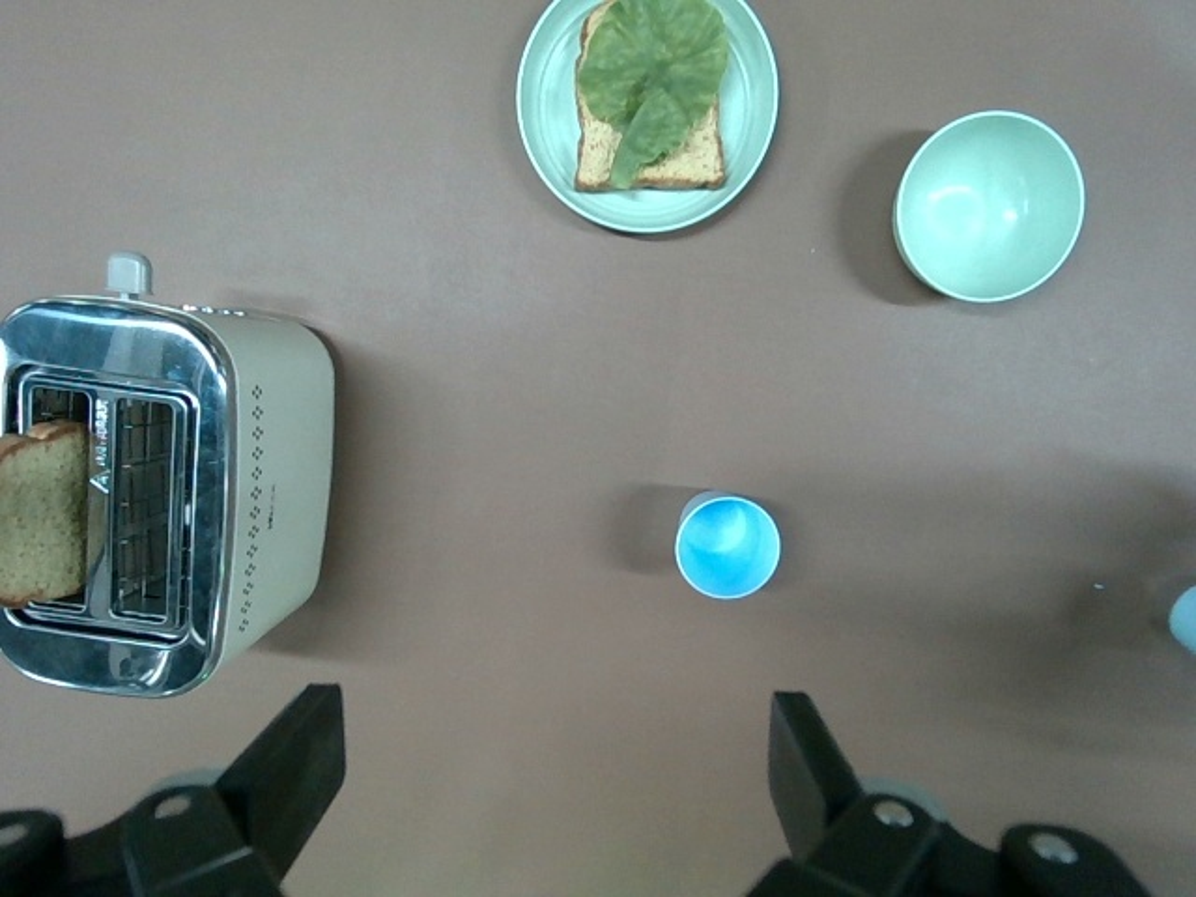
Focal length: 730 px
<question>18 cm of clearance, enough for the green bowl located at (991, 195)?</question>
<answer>Yes.</answer>
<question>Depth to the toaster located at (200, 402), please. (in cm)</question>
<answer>43.4 cm.</answer>
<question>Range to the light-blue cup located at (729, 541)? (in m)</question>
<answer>0.611 m.</answer>
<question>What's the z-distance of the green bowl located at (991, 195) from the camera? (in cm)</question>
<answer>56.2 cm.</answer>
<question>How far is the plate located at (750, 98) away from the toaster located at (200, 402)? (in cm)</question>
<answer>45.2 cm.</answer>
